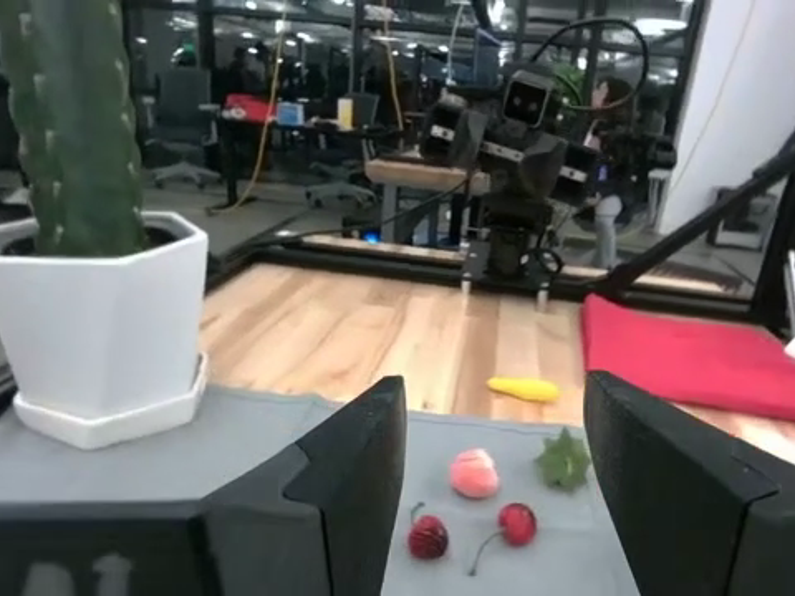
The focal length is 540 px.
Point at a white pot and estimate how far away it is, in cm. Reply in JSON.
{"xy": [96, 315], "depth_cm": 33.3}
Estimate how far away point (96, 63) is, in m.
0.32
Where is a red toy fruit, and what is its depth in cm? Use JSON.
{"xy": [428, 537], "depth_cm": 30.6}
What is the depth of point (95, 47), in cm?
32.1
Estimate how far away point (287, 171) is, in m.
4.65
